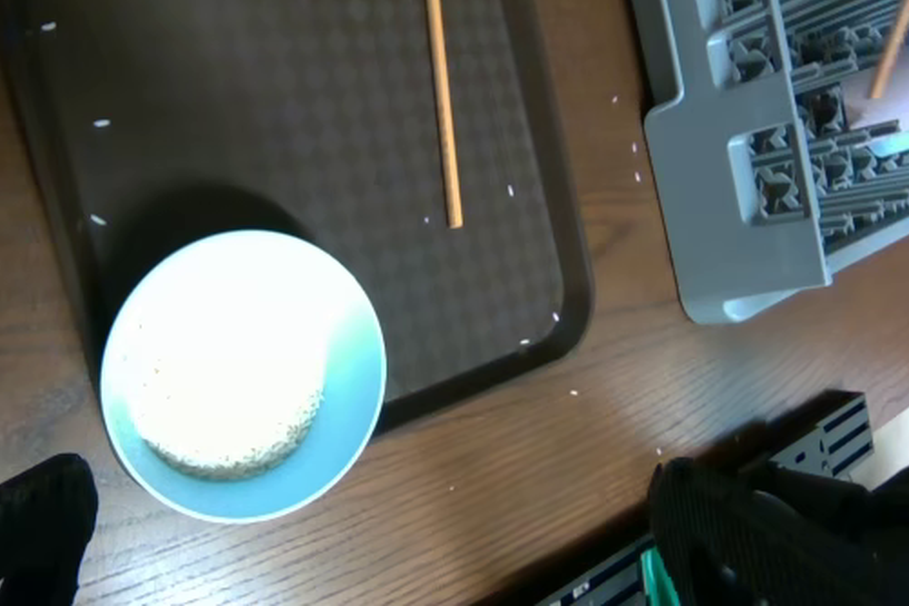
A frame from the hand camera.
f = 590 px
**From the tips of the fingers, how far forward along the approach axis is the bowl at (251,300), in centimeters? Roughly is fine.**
Still 17 centimeters.

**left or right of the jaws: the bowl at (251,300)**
I'd say left.

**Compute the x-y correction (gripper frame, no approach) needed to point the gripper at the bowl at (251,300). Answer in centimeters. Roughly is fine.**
The gripper should go 6 centimeters left and 6 centimeters down.

